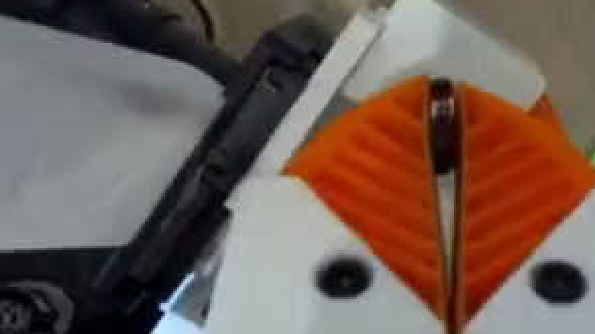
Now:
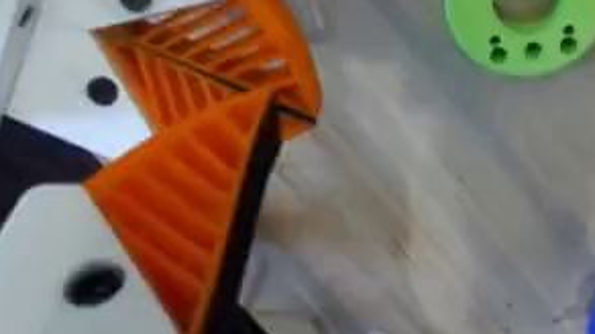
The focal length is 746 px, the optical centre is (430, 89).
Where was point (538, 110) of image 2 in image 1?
out of view
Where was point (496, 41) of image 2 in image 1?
out of view
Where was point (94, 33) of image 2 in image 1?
hidden
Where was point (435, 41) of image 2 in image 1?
hidden
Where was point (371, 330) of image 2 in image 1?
out of view
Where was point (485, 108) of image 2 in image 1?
out of view
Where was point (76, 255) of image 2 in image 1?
on the gripper
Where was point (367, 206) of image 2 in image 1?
out of view
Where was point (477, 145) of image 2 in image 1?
out of view
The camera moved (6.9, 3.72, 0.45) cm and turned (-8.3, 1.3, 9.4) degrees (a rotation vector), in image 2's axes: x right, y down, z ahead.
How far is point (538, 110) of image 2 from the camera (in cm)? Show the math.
In image 1: out of view, so can't triangulate
Estimated depth ≈ 44.8 cm
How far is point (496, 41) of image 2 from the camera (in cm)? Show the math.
In image 1: out of view, so can't triangulate
Estimated depth ≈ 41.3 cm
